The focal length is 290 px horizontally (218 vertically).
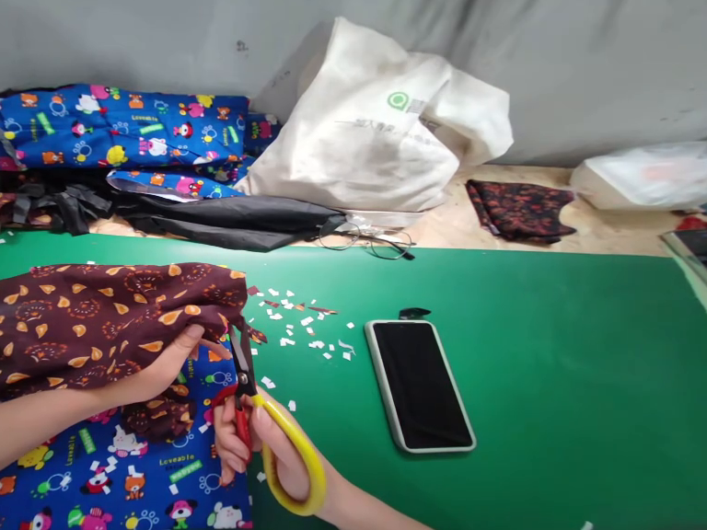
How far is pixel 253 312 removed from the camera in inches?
12.82

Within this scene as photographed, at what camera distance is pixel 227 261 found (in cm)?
34.2

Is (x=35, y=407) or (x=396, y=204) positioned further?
(x=396, y=204)

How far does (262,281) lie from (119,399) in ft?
0.738

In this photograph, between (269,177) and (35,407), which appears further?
(269,177)

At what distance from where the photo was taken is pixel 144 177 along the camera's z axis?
0.277 m

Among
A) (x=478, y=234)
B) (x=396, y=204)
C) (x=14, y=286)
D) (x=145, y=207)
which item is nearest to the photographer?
(x=14, y=286)

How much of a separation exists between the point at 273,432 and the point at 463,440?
0.865 ft

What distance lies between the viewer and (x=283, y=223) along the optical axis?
1.227ft

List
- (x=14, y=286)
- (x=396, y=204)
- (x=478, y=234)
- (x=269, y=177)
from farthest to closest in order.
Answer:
(x=478, y=234) → (x=396, y=204) → (x=269, y=177) → (x=14, y=286)

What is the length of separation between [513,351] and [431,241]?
0.654ft

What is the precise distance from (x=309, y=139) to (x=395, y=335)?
0.307 meters

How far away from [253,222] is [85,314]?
0.237m

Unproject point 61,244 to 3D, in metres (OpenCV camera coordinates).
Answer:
(-0.308, -0.038, 0.237)

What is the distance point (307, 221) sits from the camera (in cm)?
38.8

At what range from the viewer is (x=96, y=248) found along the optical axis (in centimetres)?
25.9

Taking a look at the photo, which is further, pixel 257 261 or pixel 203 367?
pixel 257 261

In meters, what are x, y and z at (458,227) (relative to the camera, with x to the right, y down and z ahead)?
(0.134, -0.071, 0.570)

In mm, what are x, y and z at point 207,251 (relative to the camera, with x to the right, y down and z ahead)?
(-161, -26, 336)

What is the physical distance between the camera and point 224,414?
211mm

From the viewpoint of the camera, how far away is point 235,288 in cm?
20.6

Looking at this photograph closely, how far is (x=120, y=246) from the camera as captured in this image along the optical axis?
0.908 feet

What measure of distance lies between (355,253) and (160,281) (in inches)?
10.80
